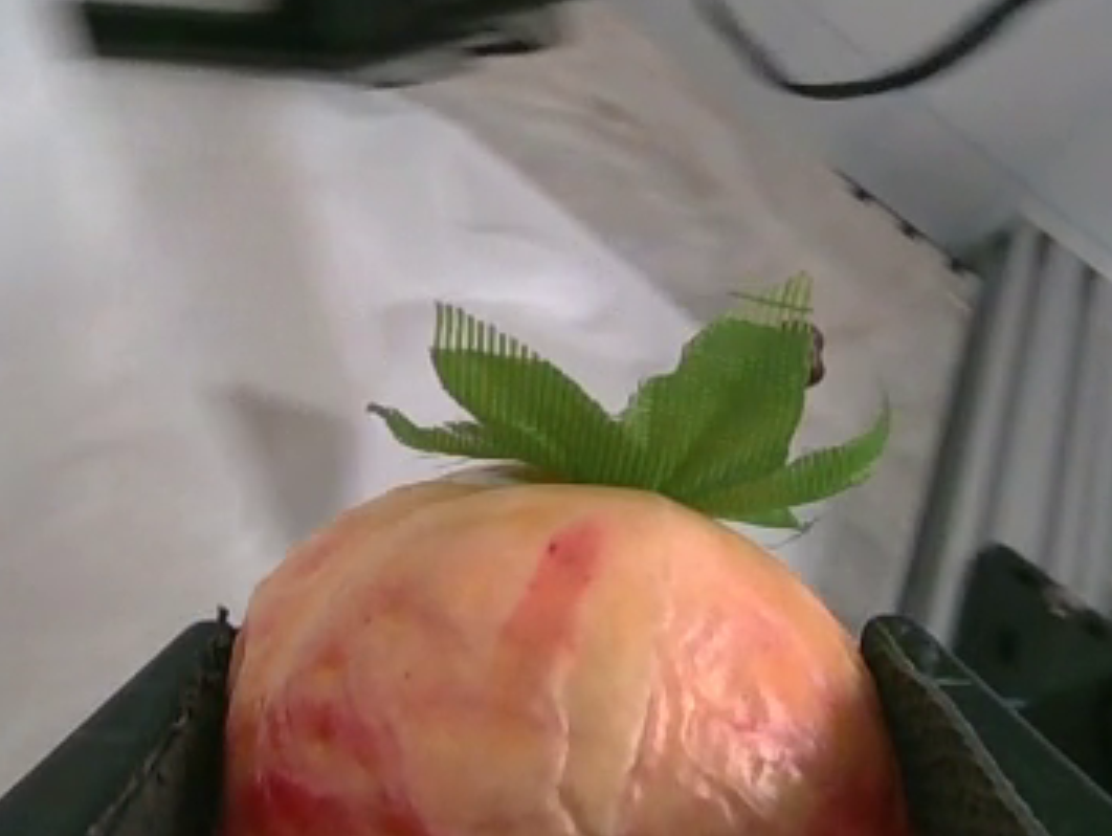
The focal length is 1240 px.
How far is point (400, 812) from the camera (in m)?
0.070
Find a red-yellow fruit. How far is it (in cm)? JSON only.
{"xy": [566, 746], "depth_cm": 7.0}
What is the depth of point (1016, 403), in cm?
53.9
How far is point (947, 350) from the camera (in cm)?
54.6
